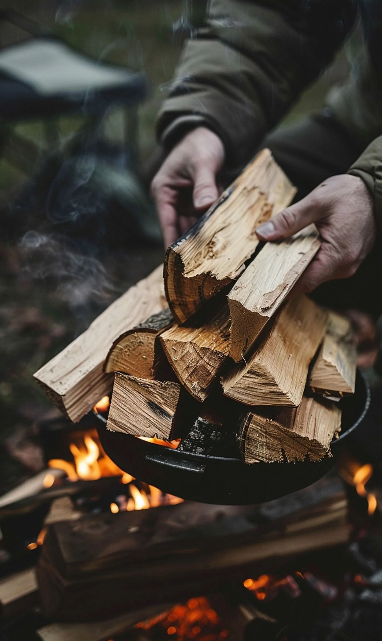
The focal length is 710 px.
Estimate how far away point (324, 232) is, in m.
0.846
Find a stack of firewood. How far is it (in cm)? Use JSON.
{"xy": [220, 339], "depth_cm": 77.6}
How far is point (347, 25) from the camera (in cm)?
115.4
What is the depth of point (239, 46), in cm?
117.9
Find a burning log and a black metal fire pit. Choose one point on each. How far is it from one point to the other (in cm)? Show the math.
Burning log: at (179, 551), depth ~ 90.5 cm
Black metal fire pit: at (226, 470), depth ~ 76.0 cm
Difference across the image ~ 14.5 cm
Depth difference = 90.5 - 76.0 = 14.5 cm
Total distance = sqrt(difference across the image**2 + depth difference**2) = sqrt(14.5**2 + 14.5**2) = 20.5 cm
